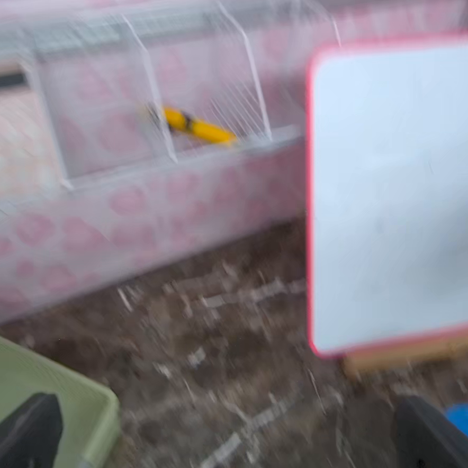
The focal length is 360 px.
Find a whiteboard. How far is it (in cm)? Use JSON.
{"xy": [425, 111], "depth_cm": 35.0}
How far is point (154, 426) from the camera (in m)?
0.45
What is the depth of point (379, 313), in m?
0.42
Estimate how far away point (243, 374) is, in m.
0.49
